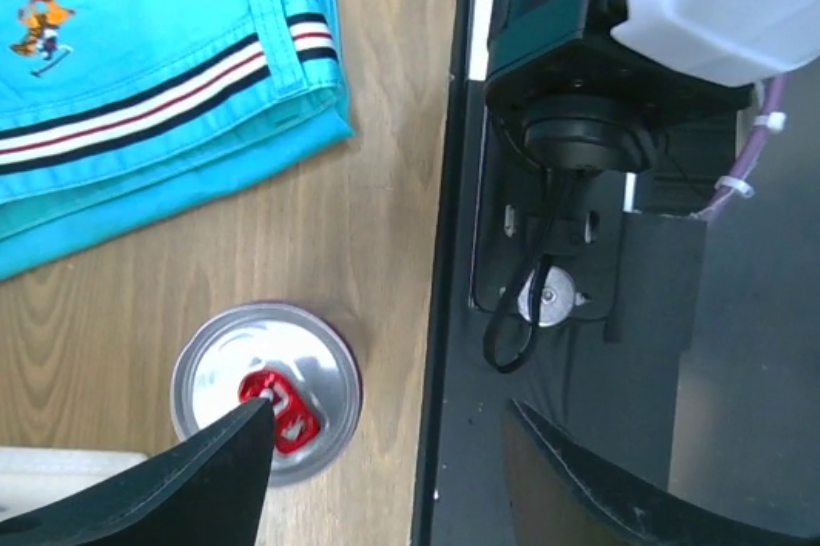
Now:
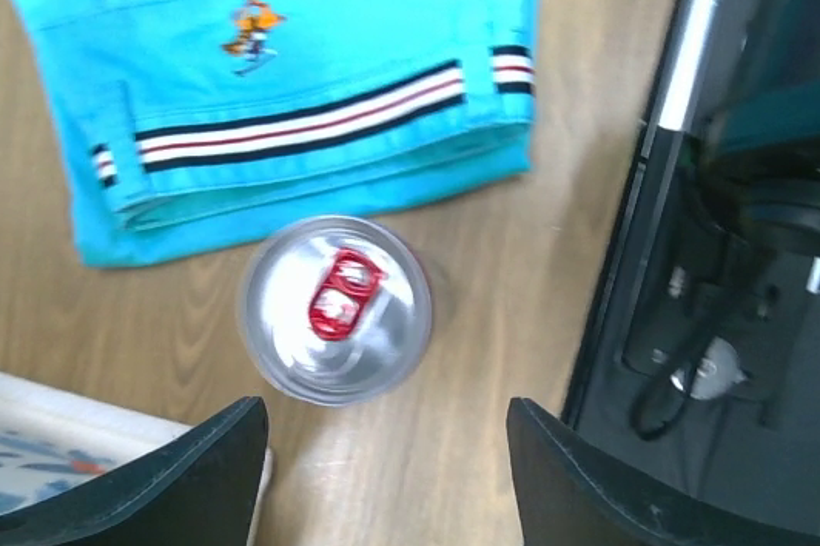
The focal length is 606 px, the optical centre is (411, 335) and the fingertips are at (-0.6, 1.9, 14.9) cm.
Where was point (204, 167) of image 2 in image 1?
[14, 175]
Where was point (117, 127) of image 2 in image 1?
out of view
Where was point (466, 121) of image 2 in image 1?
[275, 92]
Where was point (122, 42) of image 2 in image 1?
out of view
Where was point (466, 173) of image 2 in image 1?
[291, 146]
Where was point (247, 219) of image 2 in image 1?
[76, 224]
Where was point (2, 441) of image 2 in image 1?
out of view
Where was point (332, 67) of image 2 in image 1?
[133, 56]
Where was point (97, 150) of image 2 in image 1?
out of view
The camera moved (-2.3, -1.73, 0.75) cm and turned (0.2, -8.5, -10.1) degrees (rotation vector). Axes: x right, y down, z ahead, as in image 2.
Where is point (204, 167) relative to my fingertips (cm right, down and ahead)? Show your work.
Match in image 1: (14, 175)
Lens distortion: too large to triangulate
Depth by eye ≈ 26.3 cm
Right of the camera = (x - centre x) * depth / focal length = (204 - 411) * 26.3 / 606 = -9.0 cm
Down from the camera = (y - centre y) * depth / focal length = (167 - 335) * 26.3 / 606 = -7.3 cm
From the fingertips = (right, down, depth) - fingertips = (-9.0, -7.3, 26.3) - (-0.6, 1.9, 14.9) = (-8.4, -9.2, 11.4) cm
If I closed now, would that point be between the fingertips? no
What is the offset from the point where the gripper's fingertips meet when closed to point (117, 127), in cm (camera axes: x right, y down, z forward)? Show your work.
Match in image 1: out of view, so can't triangulate
Depth by eye ≈ 25.8 cm
Right of the camera ≈ -12.6 cm
Down from the camera ≈ -9.0 cm
From the fingertips = (right, down, depth) - fingertips = (-12.6, -9.0, 25.8) - (-0.6, 1.9, 14.9) = (-12.0, -10.9, 10.9) cm
If I closed now, would that point be between the fingertips? no
